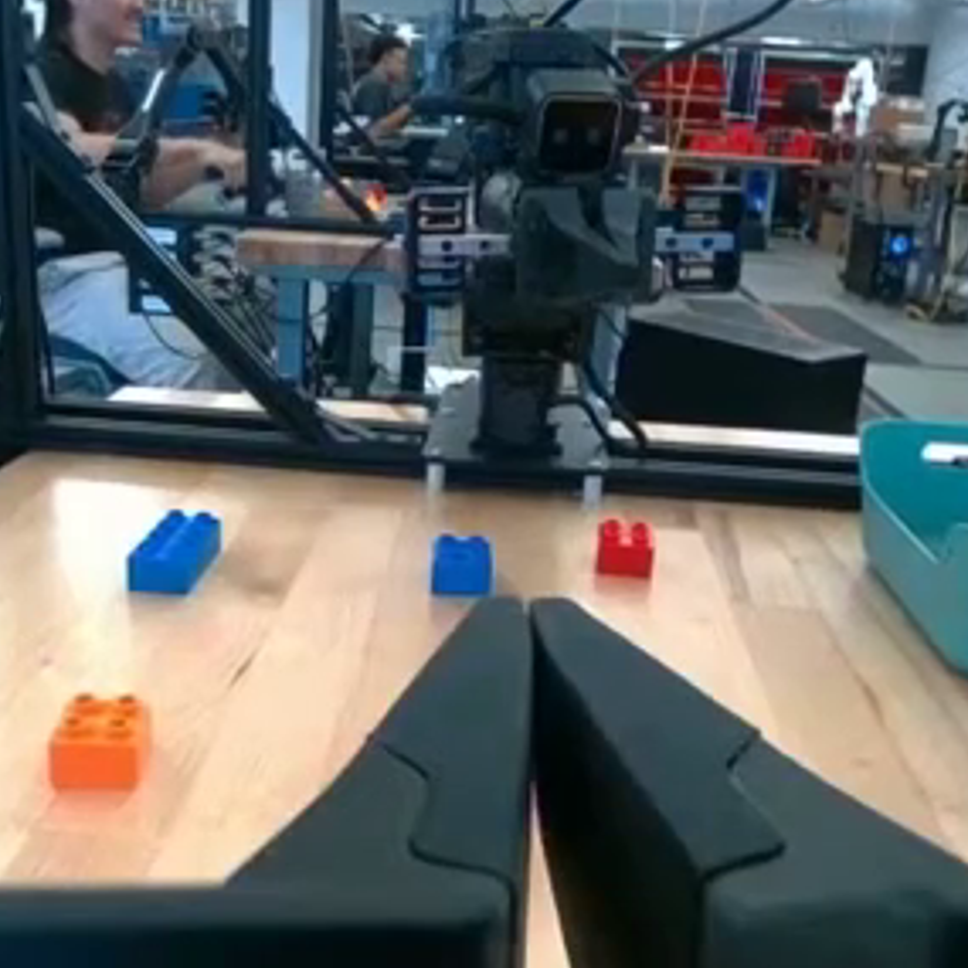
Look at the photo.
To move the orange oblong block at (96,742) onto the spot of the red block at (626,538) by the shortest path, which way does it go in the image, left or right?
Answer: Right
A hand sweeping in sideways from the right side of the frame would come level with which one first, the red block at (626,538) or the orange oblong block at (96,742)?
Answer: The red block
Suppose the lens is sharp at the distance of the red block at (626,538). Is the orange oblong block at (96,742) blurry from being in front of the focus or behind the focus?
Answer: In front of the focus
If the photo were rotated 90 degrees clockwise, which would be further right: the orange oblong block at (96,742) or the blue oblong block at (181,548)?
Answer: The blue oblong block
If a sonar at the camera pinged, whose echo would come back last, the red block at (626,538) or the orange oblong block at (96,742)?
Answer: The red block
Tearing strips off a print of this image starting at its top, which of the orange oblong block at (96,742) or the red block at (626,538) is torn away first?
Answer: The red block
